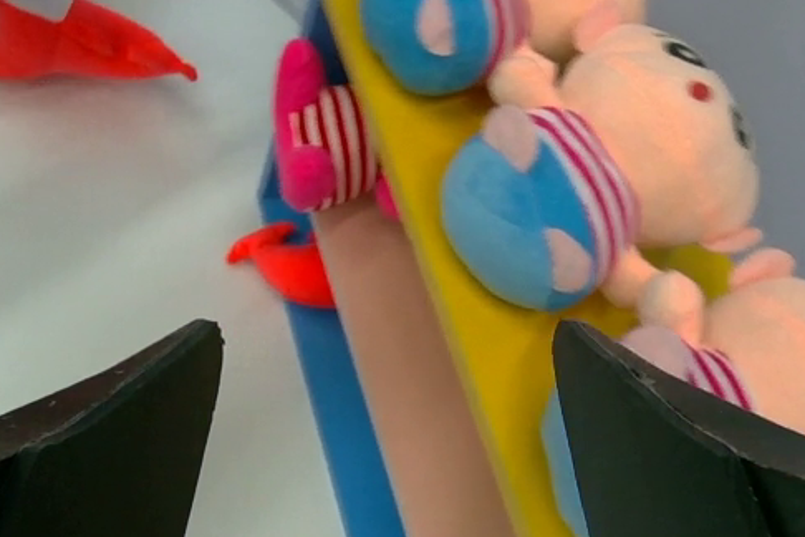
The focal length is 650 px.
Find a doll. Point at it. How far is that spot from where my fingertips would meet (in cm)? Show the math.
Where the fingertips would meet: at (386, 335), depth ≈ 14.9 cm
Doll: at (603, 163), depth ≈ 29.2 cm
Ahead = object depth − fingertip depth = 29.2 − 14.9 = 14.3 cm
Right of the fingertips ≈ 9.4 cm
Down from the fingertips ≈ -5.8 cm
Straight-line distance = √(ahead² + right² + down²) = √(14.3² + 9.4² + (-5.8)²) = 18.1 cm
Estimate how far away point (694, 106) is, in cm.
28.9
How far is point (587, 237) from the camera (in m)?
0.278
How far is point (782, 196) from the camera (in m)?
0.535
